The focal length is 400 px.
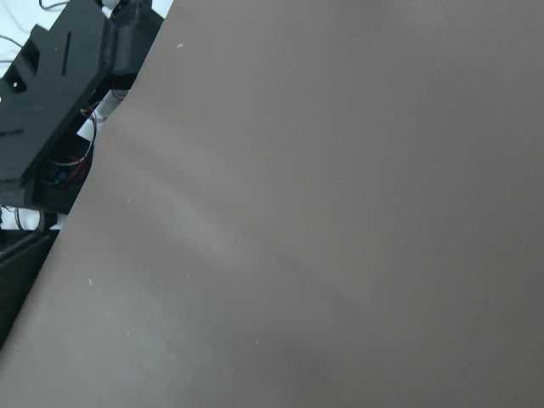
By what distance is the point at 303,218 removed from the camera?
32.6 cm

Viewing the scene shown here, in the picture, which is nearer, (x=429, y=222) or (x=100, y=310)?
(x=429, y=222)

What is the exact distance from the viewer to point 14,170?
45.6 centimetres

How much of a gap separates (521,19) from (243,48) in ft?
0.71

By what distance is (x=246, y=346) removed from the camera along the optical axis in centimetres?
34.5

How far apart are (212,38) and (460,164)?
249 mm

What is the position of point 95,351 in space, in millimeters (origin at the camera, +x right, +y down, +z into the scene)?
(-193, 158, 430)

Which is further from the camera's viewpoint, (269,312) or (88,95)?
(88,95)

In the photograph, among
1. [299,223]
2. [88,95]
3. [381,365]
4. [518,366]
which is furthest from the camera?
[88,95]

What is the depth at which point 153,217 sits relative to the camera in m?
0.40

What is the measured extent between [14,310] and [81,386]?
5.62 inches

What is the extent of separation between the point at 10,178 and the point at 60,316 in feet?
0.56

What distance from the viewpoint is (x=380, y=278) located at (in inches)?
11.63

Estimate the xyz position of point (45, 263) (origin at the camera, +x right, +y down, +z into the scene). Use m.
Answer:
(-0.274, 0.068, 0.476)

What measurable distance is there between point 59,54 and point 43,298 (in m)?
0.29

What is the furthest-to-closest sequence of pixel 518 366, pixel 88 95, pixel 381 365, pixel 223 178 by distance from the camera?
pixel 88 95 → pixel 223 178 → pixel 381 365 → pixel 518 366

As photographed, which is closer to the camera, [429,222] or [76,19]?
[429,222]

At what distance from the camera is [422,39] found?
0.29m

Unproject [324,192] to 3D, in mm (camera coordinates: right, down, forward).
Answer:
(42, -11, 318)

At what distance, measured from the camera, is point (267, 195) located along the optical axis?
342mm

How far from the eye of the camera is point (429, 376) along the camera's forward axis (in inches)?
10.91

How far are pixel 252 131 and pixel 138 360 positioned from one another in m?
0.26

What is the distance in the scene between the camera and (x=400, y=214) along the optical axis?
291 mm
